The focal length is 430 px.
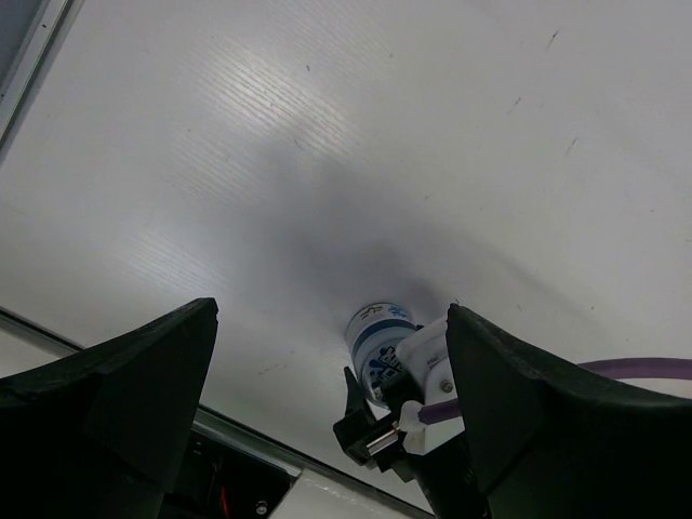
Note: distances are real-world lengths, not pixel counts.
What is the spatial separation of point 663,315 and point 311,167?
0.381m

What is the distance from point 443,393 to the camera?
7.47 inches

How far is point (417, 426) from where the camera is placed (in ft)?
0.616

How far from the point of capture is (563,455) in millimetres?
70

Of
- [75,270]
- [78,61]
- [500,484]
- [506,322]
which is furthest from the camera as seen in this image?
[506,322]

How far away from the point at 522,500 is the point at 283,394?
0.337 m

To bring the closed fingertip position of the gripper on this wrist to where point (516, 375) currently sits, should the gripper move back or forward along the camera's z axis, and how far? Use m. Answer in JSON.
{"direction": "back", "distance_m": 0.062}

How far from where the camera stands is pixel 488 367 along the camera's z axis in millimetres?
105

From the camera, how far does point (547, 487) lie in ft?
0.247

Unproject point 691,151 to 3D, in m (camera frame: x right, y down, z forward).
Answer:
(0.311, -0.101, 0.379)

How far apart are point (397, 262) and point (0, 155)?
0.322 m

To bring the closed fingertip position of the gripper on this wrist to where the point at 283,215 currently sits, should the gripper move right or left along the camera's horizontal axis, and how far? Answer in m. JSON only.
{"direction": "left", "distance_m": 0.046}

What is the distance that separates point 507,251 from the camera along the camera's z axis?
385mm

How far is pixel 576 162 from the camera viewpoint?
36.9 centimetres

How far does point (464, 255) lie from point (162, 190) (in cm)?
26.1

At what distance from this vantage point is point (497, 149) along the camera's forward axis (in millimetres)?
358

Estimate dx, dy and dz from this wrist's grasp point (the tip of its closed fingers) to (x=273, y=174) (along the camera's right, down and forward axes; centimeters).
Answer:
(-5.3, -8.8, 19.3)

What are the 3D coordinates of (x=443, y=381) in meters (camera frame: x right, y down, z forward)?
(0.044, 0.053, 0.190)

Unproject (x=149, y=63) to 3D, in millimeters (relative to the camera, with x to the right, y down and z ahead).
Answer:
(-144, -147, 309)

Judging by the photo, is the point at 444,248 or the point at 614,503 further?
the point at 444,248

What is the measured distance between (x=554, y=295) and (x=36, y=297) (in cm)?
45.9

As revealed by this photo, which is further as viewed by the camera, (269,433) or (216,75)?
(269,433)

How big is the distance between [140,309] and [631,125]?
0.454 meters

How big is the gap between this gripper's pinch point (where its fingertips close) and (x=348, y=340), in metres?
0.225

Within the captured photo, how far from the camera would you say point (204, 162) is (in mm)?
334

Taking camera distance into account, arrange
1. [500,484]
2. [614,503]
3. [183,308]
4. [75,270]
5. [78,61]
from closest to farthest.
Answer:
[614,503] < [500,484] < [183,308] < [78,61] < [75,270]

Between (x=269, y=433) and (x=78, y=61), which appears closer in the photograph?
(x=78, y=61)
